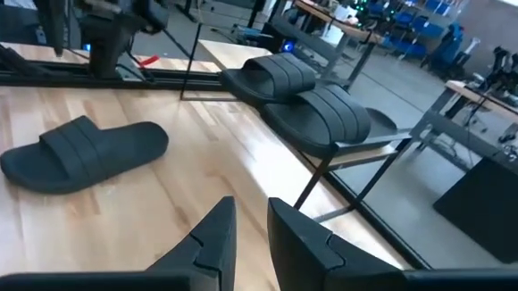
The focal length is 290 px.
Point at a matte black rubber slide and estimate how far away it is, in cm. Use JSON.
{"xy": [80, 154], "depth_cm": 39.0}
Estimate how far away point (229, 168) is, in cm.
55.3
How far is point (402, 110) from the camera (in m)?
3.77
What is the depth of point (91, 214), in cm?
38.3
